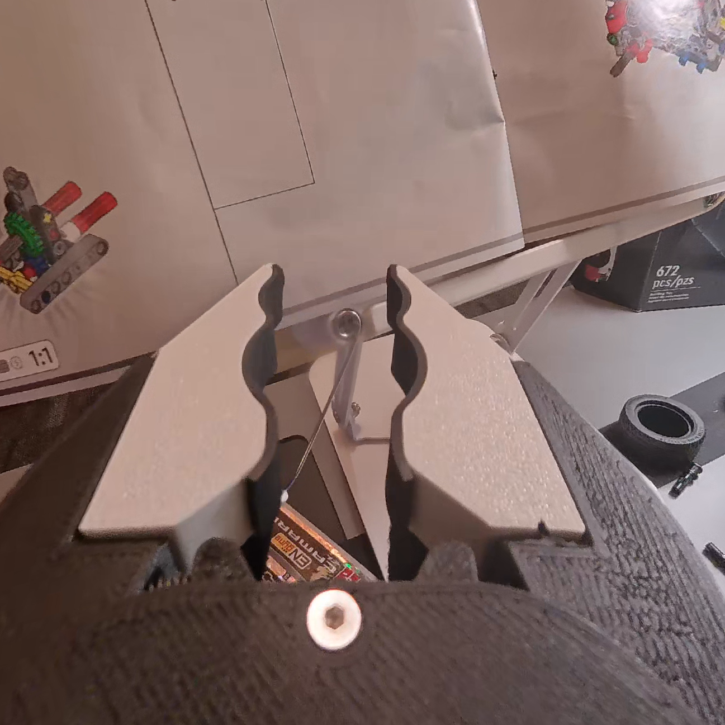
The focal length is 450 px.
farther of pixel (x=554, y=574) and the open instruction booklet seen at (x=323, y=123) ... the open instruction booklet seen at (x=323, y=123)
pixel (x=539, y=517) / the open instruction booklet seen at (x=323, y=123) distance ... 5 inches
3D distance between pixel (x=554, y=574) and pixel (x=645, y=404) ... 12 inches
